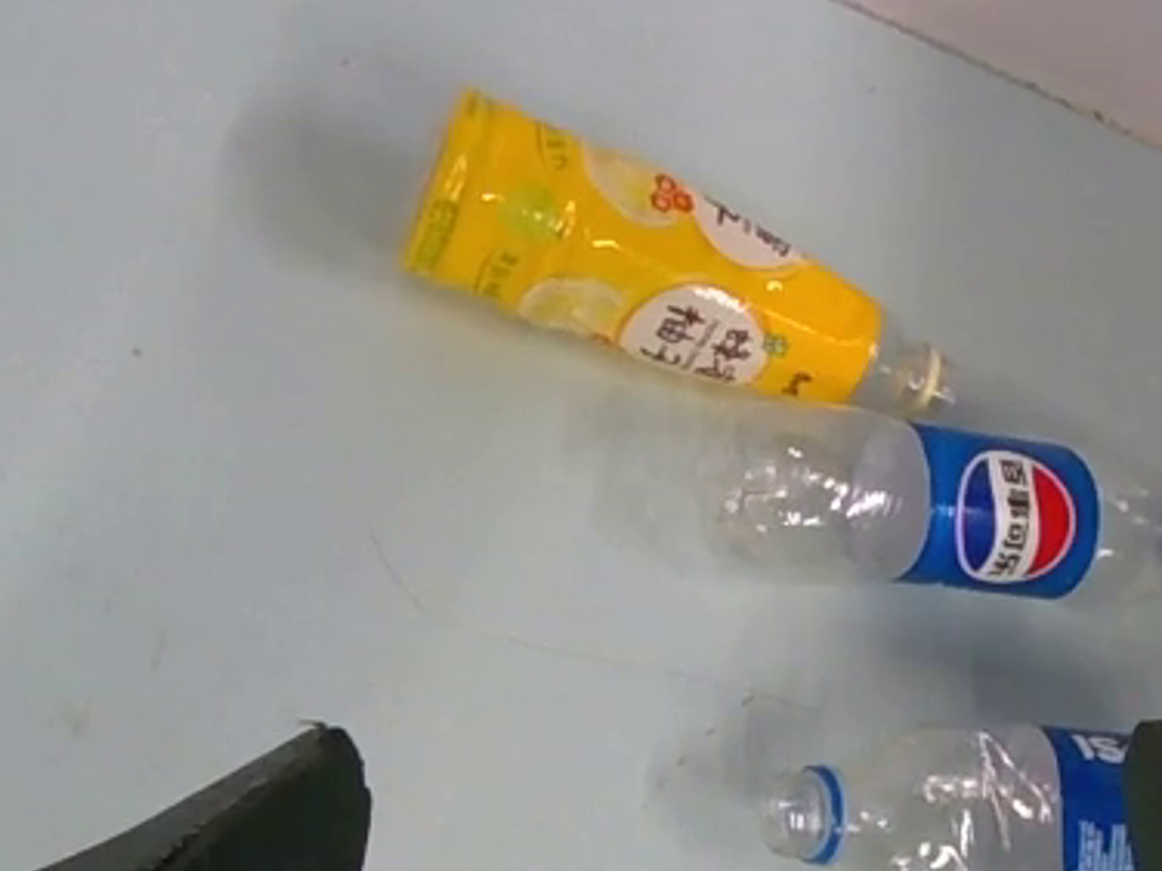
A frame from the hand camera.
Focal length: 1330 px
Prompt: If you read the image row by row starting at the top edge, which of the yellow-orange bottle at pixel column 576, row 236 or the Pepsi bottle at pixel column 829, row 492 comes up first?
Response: the yellow-orange bottle

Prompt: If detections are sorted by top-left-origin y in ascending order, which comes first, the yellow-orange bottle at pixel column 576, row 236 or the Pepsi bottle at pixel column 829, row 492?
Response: the yellow-orange bottle

